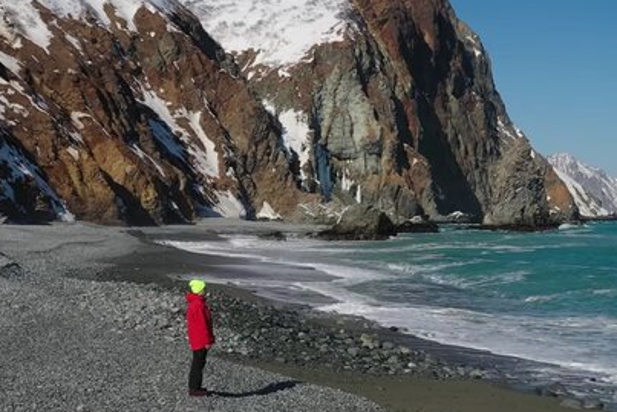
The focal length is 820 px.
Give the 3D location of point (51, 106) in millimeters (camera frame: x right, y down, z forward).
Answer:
(-20161, -7845, 66570)

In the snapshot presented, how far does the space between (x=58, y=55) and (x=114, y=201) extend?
18.3m

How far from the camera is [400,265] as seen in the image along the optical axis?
41635 mm

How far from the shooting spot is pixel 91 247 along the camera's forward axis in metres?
38.4

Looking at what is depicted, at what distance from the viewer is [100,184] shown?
6142 cm

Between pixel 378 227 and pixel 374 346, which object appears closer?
pixel 374 346

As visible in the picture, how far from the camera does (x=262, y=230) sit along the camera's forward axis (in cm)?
6776

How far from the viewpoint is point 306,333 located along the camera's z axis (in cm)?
1835

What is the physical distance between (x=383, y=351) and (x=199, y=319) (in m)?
5.78

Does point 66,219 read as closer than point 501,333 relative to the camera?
No

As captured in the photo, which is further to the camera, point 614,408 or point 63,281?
point 63,281

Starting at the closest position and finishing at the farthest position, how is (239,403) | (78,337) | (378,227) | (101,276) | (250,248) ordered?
(239,403) → (78,337) → (101,276) → (250,248) → (378,227)

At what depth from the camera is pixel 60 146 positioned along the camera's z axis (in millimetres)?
61888

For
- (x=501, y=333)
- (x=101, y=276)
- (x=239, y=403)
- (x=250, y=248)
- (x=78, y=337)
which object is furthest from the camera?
(x=250, y=248)

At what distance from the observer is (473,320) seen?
2275 centimetres

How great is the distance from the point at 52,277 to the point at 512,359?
525 inches

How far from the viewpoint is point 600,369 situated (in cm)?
1597

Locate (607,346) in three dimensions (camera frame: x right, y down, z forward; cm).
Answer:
(703, 333, 1891)

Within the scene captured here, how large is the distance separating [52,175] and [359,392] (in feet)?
167

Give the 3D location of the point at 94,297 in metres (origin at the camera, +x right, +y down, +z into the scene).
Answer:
(-4.92, 2.12, 19.49)

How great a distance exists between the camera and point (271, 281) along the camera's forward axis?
31.2 meters

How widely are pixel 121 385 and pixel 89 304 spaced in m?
7.35

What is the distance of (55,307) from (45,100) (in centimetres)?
5268
